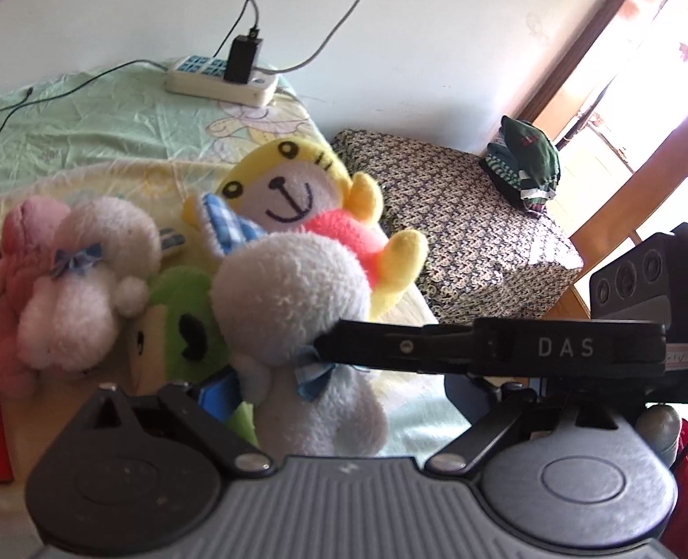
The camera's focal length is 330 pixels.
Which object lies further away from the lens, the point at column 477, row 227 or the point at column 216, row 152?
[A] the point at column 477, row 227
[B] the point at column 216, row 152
A
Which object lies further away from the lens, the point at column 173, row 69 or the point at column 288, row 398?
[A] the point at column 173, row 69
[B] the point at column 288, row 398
A
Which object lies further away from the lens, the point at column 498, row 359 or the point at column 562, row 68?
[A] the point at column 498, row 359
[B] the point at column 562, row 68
B
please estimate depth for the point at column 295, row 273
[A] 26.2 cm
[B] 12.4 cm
B
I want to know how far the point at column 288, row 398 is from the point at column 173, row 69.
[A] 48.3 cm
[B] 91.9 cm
A
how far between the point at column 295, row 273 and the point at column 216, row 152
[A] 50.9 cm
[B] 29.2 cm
B
